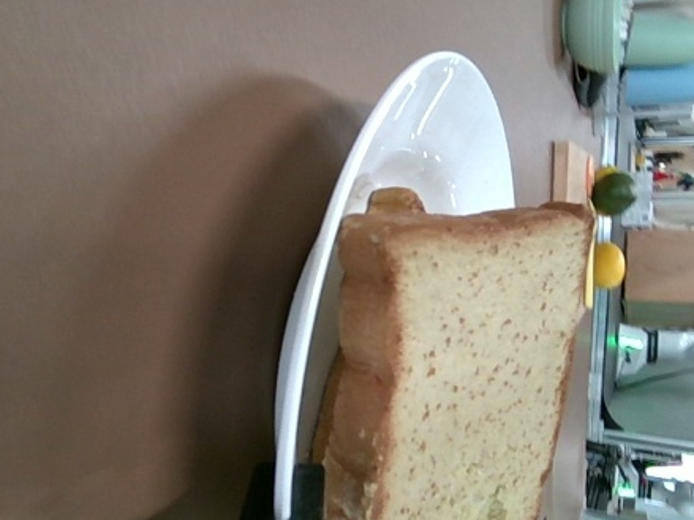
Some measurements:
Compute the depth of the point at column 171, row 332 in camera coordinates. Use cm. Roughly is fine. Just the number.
14
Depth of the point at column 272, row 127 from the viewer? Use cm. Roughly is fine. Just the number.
18
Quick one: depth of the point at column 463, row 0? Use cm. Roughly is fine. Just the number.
35
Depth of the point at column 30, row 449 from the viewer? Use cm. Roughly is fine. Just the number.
11
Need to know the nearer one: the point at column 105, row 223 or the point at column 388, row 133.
point at column 105, row 223
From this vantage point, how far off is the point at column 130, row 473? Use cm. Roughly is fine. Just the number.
13
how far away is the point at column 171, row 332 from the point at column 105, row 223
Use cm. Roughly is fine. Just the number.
3
